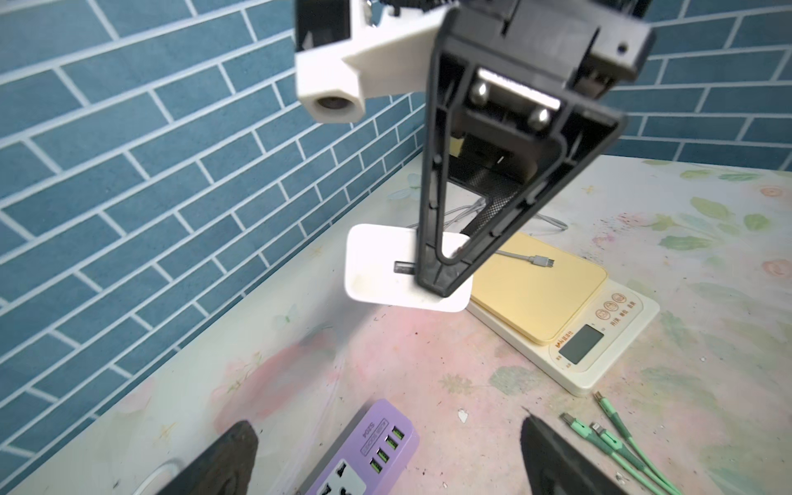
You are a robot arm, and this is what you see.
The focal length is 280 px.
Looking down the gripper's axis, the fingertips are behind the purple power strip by 9.2 centimeters.
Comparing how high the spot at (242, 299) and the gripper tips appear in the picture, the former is higher.
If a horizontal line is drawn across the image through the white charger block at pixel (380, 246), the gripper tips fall below it.
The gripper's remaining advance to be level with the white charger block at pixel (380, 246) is 4.4 centimeters.
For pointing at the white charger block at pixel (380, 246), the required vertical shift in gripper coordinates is up.
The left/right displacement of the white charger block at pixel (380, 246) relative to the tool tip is 0.3 centimeters to the left.
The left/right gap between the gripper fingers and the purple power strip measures 0.8 centimeters to the left.
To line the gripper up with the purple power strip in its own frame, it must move 16.5 centimeters down.
